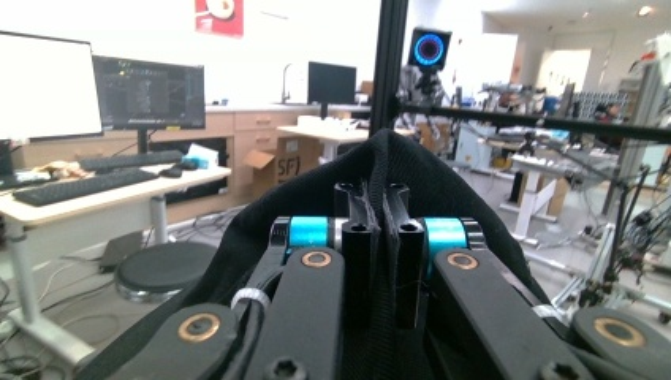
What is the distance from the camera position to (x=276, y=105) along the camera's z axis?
10.312 ft

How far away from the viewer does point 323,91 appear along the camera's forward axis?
3.121 metres

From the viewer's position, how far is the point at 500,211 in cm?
327.8

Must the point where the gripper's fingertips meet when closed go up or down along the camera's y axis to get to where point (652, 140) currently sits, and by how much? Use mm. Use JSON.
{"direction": "up", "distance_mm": 136}

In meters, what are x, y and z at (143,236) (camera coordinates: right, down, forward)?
(-1.132, 0.276, 2.009)

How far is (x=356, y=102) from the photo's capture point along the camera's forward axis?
138.68 inches

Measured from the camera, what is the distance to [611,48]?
172.58 inches

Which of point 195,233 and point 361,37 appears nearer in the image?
point 195,233

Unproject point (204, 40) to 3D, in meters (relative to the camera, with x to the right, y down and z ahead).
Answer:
(-1.083, -1.235, 2.828)

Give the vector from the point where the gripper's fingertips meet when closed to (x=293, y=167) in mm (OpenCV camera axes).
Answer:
(-336, -182, 2543)

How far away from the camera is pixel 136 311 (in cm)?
154.5

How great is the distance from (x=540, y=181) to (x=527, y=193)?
202mm

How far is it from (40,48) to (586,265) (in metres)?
3.079

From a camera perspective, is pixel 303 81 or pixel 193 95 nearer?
pixel 193 95

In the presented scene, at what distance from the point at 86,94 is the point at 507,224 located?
9.959 feet

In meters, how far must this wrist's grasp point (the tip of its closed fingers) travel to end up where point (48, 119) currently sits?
1.553

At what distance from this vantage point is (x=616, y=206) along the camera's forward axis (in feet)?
4.865

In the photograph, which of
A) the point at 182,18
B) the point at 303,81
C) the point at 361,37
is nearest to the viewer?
the point at 182,18

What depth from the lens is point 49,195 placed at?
1.085 meters

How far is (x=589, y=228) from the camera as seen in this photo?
9.519 feet

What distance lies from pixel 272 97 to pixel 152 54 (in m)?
1.143

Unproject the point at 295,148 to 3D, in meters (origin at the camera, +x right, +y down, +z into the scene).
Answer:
(-0.310, -0.317, 2.623)

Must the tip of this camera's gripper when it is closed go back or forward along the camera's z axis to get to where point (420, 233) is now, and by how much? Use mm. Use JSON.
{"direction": "back", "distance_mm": 32}

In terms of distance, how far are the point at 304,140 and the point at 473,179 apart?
2664 mm

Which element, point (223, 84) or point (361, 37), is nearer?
point (223, 84)

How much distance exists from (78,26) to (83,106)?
1336mm

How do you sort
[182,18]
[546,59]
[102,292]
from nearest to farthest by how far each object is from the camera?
1. [102,292]
2. [182,18]
3. [546,59]
